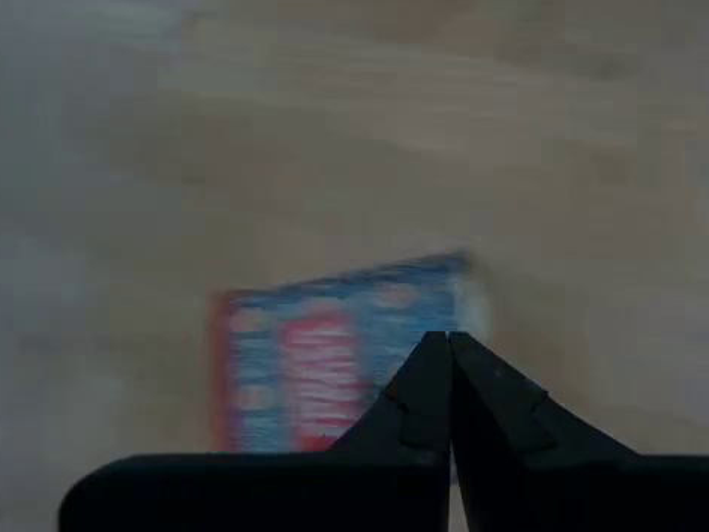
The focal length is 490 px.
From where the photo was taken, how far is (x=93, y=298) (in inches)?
9.20

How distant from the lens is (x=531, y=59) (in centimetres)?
18.5

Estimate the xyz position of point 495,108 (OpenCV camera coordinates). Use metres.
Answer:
(0.055, -0.062, 0.186)

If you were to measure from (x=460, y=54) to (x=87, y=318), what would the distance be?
20.2 centimetres

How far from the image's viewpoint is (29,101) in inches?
10.85

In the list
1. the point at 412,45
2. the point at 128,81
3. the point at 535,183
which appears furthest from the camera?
the point at 128,81

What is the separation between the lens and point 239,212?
21.6 cm

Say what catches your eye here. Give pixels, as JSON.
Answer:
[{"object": "red tin", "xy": [330, 363]}]

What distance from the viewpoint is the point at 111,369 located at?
8.75 inches

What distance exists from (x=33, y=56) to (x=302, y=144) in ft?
0.589

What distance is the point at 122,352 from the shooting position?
0.222 meters

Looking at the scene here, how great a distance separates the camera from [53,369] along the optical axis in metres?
0.233

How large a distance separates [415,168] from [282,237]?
0.062 metres

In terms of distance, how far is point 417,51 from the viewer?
0.202 meters

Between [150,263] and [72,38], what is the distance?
5.66 inches

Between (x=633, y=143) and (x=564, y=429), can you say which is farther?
(x=633, y=143)

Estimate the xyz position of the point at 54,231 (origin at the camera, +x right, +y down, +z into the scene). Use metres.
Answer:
(-0.145, -0.017, 0.250)

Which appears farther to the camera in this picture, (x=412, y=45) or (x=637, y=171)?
(x=412, y=45)
